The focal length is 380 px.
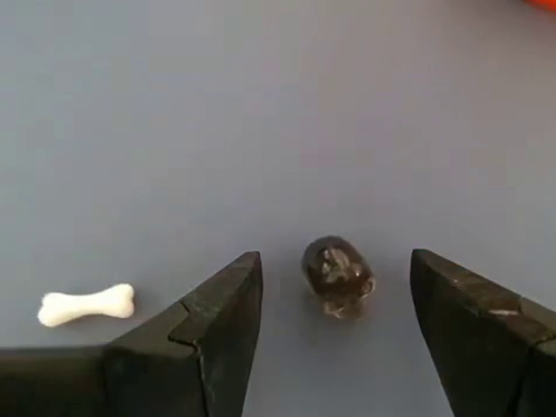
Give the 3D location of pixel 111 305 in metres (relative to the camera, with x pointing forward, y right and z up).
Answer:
(0.110, -0.047, -0.027)

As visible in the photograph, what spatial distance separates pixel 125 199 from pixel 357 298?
75 mm

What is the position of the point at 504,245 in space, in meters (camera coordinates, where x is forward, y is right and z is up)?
(0.114, 0.070, -0.011)

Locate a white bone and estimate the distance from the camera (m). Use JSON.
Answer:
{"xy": [85, 306], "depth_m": 0.110}

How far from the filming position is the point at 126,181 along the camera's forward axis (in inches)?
4.69

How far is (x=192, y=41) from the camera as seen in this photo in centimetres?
12.6

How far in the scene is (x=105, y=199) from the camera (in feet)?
0.389

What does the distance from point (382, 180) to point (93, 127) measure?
9.2cm

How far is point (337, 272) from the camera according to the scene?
0.329 ft

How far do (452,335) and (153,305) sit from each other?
81mm

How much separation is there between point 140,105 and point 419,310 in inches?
4.04

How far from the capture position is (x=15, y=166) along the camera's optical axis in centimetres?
12.1

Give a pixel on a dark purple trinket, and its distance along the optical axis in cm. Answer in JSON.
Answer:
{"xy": [337, 277], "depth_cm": 10.0}

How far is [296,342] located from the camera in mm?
111

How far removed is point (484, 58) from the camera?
0.123 metres

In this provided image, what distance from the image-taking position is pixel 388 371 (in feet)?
0.357
